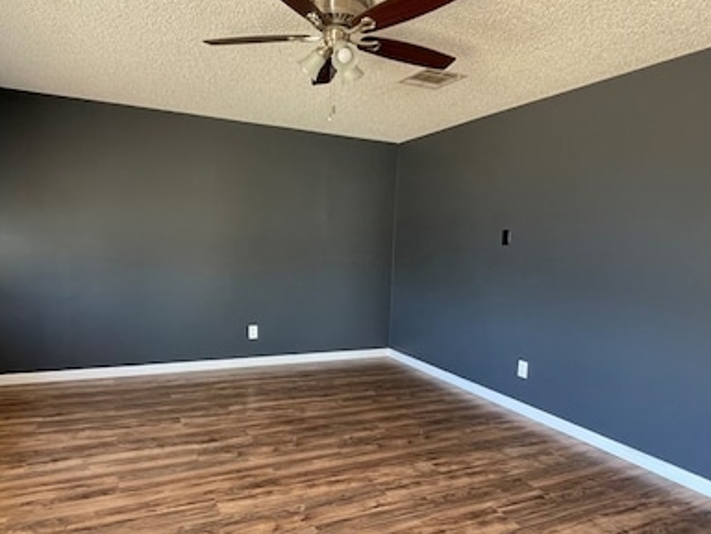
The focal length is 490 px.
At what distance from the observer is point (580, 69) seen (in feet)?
10.1

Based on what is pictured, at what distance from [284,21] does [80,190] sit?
2.48 metres

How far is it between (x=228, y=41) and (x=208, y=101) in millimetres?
1912

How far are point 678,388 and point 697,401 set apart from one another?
0.11 m

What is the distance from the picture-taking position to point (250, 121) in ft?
14.7

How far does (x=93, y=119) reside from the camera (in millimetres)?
3891

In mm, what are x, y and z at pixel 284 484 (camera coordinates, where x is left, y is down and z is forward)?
(385, 1151, 2497)

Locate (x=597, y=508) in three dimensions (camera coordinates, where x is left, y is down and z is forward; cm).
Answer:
(-119, 121, 247)

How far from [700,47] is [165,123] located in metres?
3.74

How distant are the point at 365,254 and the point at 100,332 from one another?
8.75 ft

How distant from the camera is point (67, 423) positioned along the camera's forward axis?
10.0ft

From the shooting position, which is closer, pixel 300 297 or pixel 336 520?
pixel 336 520

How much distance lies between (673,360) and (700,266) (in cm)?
55

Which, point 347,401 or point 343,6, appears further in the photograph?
point 347,401

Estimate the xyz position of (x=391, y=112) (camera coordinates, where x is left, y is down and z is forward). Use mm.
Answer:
(-276, -1267, 4093)

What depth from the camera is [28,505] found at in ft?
7.01

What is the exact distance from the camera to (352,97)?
12.1 ft

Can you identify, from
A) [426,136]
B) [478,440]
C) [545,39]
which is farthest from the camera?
[426,136]

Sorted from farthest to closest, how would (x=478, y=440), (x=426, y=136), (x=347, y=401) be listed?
(x=426, y=136), (x=347, y=401), (x=478, y=440)

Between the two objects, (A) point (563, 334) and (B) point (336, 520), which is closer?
(B) point (336, 520)

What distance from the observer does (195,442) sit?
2926 mm

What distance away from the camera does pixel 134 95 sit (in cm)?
371

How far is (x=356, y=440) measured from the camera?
312 centimetres
